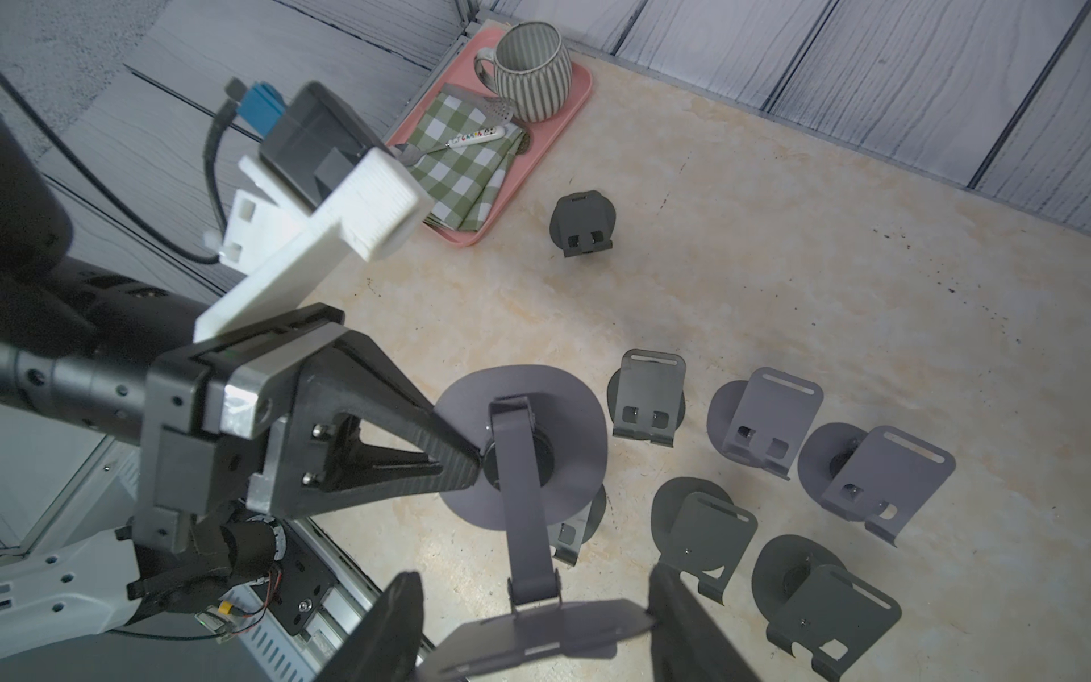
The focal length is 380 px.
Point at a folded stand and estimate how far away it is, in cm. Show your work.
Location: (582, 224)
Opposite edges: (576, 193), (588, 253)
Apparent span = √((588 − 576)² + (253 − 193)²) = 61 px
Physical span ≈ 7.9 cm
Depth = focal length × physical span / apparent span = 380 × 7.9 / 61 = 49.2 cm
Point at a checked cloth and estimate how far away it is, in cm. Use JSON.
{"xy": [465, 153], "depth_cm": 53.0}
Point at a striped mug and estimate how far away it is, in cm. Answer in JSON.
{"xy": [530, 71], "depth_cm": 46.5}
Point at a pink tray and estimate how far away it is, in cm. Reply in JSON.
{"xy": [548, 136], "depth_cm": 52.1}
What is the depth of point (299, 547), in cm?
44.0
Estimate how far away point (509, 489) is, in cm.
13.7
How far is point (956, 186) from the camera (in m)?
0.418
